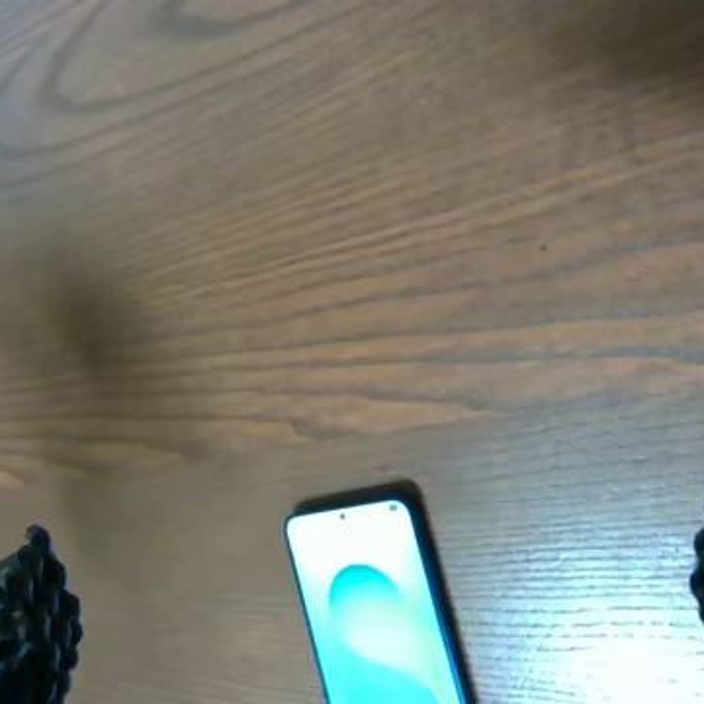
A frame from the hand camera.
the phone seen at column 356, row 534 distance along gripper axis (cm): 16
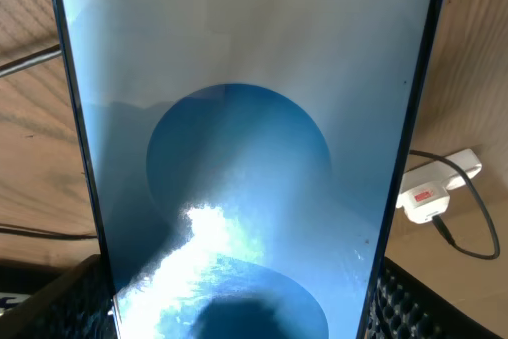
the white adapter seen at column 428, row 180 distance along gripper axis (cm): 28
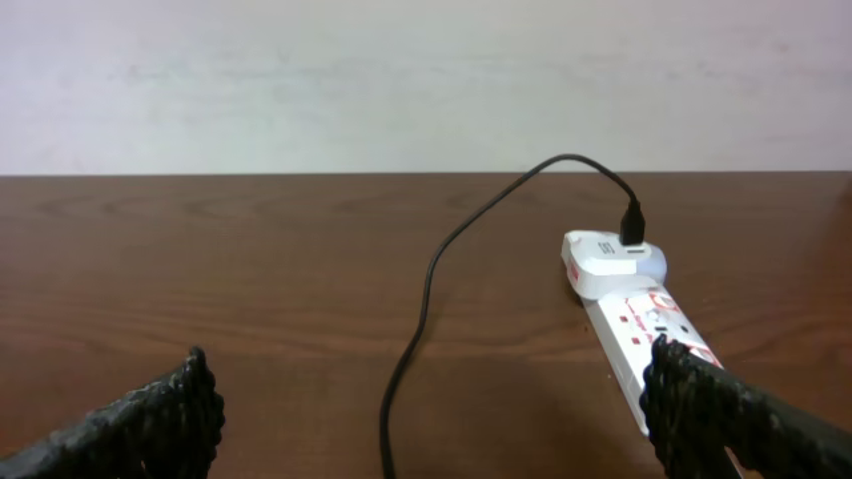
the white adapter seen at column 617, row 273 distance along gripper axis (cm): 21
